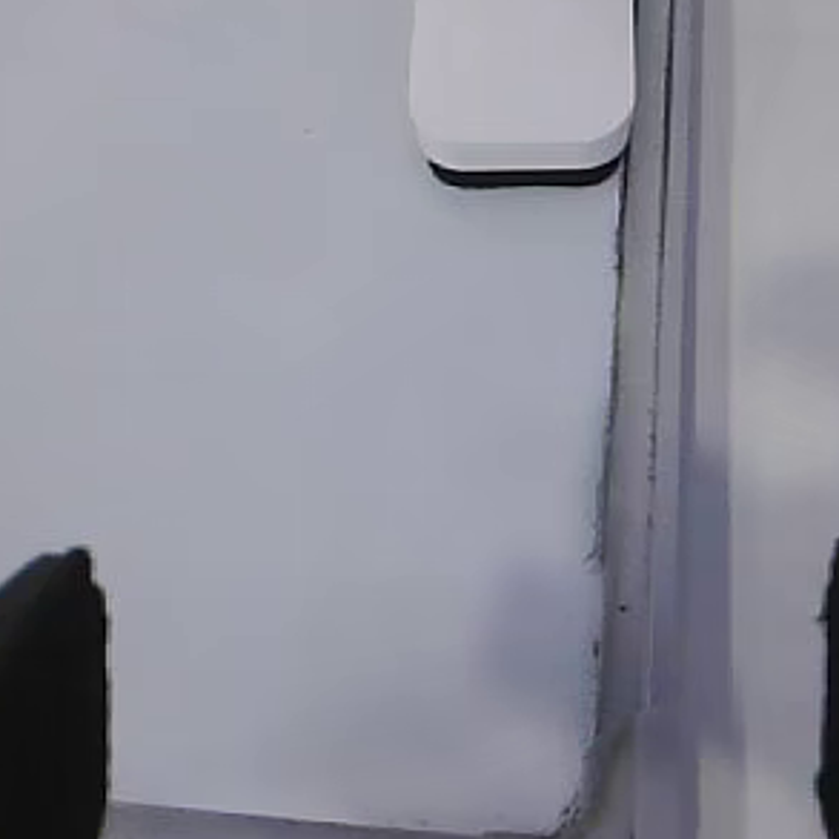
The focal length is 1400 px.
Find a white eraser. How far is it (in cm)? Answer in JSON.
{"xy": [525, 4], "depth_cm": 40.5}
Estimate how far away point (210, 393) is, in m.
0.367
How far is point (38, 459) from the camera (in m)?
0.358
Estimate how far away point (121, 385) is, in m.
0.370
